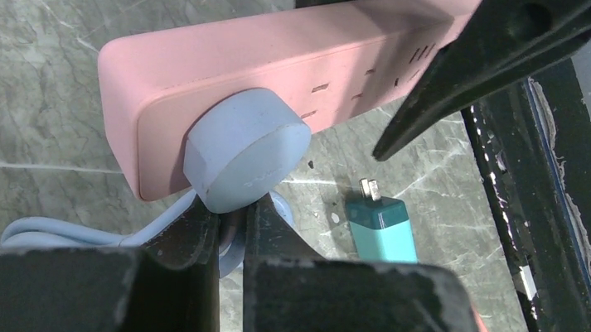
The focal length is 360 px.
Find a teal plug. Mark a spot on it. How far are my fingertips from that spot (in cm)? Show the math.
Where the fingertips would meet: pixel (241, 188), depth ≈ 14.9 cm
Teal plug: pixel (377, 214), depth ≈ 22.9 cm
Forward = object depth - fingertip depth = 22.9 - 14.9 = 8.0 cm
Right of the fingertips ≈ 8.4 cm
Down from the fingertips ≈ 2.7 cm
Straight-line distance = sqrt(forward^2 + right^2 + down^2) = sqrt(8.0^2 + 8.4^2 + 2.7^2) = 11.9 cm
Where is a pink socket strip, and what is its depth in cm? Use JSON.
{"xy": [338, 56], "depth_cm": 11.2}
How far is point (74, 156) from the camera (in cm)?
22.7
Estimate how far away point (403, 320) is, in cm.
3.1
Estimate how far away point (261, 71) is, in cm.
9.5
